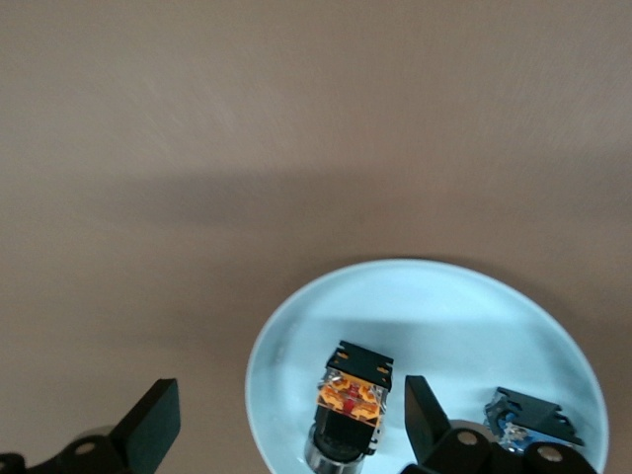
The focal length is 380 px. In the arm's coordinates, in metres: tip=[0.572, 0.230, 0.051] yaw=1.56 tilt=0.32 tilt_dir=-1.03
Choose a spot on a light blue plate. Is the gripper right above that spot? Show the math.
Light blue plate: pixel (452, 326)
Spot straight below the gripper: (328, 324)
Error right in the image: about 0.067 m
Error up in the image: about 0.006 m
Image right, in the arm's axes = (cos(yaw), sin(yaw)) = (cos(1.56), sin(1.56)) = (0.011, 1.000)
Image up, in the arm's axes = (-sin(yaw), cos(yaw)) = (-1.000, 0.011)
Move = error right * image right + error up * image up = 0.067 * (0.011, 1.000) + 0.006 * (-1.000, 0.011) = (-0.005, 0.067) m
Target = tip + move = (0.572, 0.230) + (-0.005, 0.067) = (0.567, 0.297) m
Length of the move = sqrt((-0.005)^2 + 0.067^2) = 0.067 m
Lined up (within 0.02 m)? 0.067 >= 0.02, so no
